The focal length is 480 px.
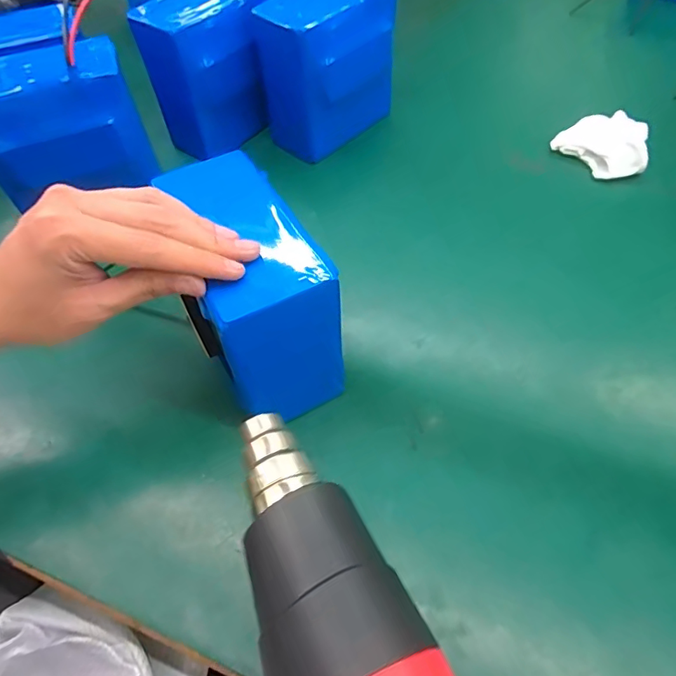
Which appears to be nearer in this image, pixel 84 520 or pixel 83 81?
pixel 84 520

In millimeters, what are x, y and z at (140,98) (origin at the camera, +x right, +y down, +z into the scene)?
(-293, -354, 707)

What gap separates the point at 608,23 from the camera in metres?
0.69

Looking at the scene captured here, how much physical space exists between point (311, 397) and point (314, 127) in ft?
1.07

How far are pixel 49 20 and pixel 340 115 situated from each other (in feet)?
0.97

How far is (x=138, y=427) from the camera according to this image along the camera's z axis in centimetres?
37.7

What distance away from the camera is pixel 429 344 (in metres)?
0.65

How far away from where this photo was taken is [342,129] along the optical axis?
542 millimetres

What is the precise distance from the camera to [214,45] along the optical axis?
0.48m

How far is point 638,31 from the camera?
0.67 m

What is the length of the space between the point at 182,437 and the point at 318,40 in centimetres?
37.8

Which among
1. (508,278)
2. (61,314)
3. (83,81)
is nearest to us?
(61,314)

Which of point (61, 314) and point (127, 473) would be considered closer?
point (61, 314)

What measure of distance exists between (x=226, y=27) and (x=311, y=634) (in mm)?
530

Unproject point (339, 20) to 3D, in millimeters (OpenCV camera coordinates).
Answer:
(2, -305, 459)

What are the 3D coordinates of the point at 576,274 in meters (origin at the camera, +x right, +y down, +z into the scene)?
(0.286, -0.076, 0.574)

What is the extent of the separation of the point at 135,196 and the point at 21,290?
0.07 metres

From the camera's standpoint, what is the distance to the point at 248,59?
1.677 ft

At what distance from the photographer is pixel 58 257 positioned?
0.768 feet

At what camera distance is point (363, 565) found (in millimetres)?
194

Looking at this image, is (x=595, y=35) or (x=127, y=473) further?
(x=595, y=35)

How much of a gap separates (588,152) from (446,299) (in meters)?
0.24

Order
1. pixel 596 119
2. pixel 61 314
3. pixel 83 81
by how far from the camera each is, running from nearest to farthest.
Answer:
1. pixel 61 314
2. pixel 83 81
3. pixel 596 119
